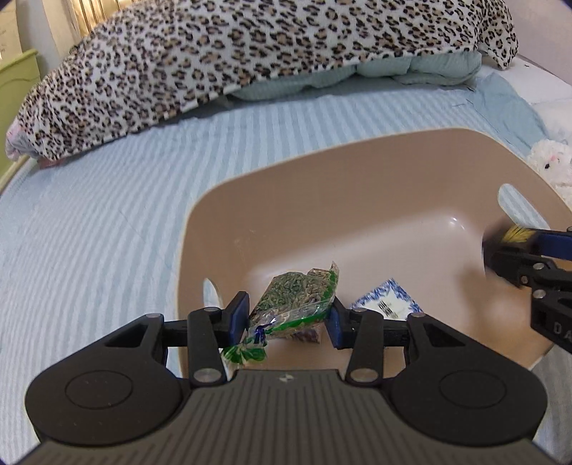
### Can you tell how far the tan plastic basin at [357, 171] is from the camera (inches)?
8.8 inches.

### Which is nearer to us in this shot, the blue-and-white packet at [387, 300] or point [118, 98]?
The blue-and-white packet at [387, 300].

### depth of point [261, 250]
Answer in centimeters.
25.9 centimeters.

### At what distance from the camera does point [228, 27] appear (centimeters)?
39.0 centimeters.

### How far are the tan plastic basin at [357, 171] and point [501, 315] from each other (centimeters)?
20.6 centimeters.

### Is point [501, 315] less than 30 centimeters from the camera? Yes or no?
Yes.

